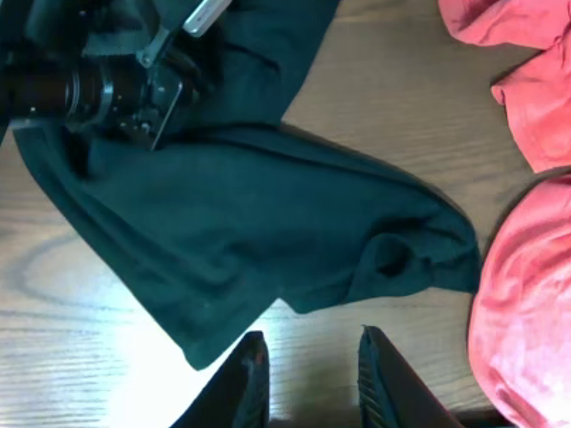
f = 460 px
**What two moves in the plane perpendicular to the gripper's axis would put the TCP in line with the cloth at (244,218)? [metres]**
left 0.060 m, down 0.114 m

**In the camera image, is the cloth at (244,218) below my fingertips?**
no

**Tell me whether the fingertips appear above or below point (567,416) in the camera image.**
above

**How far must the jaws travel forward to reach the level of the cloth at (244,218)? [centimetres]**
29.0 cm

